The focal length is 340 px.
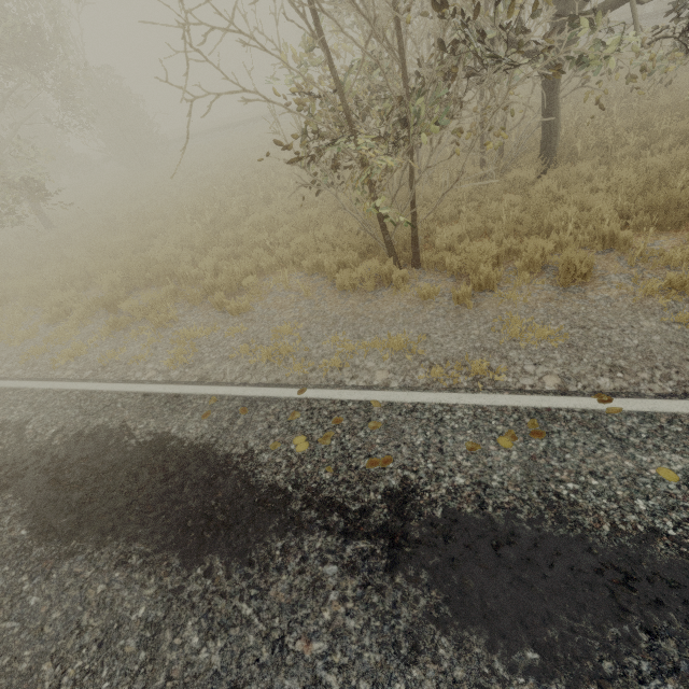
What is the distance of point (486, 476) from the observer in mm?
3158

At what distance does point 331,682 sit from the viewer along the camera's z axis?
7.62ft

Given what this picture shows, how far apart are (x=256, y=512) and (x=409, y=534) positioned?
4.85ft

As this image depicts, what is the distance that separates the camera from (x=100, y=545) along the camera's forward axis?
136 inches

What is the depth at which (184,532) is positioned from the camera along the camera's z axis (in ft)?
11.1

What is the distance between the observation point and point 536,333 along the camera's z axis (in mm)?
4578

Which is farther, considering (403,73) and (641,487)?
(403,73)

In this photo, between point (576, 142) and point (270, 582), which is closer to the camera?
point (270, 582)

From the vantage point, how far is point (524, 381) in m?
4.05

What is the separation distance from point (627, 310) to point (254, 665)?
5584 mm

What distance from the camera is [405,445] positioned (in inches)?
142

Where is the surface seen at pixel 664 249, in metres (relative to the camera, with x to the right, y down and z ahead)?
(4.79, -1.42, 5.15)

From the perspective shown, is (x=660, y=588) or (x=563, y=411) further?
(x=563, y=411)

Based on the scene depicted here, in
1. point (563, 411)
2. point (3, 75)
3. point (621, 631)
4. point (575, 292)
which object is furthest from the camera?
point (3, 75)

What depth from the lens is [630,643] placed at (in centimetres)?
216

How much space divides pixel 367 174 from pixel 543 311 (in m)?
3.31

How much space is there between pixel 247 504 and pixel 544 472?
111 inches

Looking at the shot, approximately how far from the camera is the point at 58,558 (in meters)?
3.45

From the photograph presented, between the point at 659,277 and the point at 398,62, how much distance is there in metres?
4.88

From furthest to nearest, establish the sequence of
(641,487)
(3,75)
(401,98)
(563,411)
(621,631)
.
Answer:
(3,75) > (401,98) > (563,411) > (641,487) > (621,631)

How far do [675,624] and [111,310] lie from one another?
977 cm

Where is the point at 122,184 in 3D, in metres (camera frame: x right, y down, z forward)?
(-13.33, -9.59, 20.66)

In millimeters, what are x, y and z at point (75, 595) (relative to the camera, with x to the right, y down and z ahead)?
(-2444, 2287, 3135)
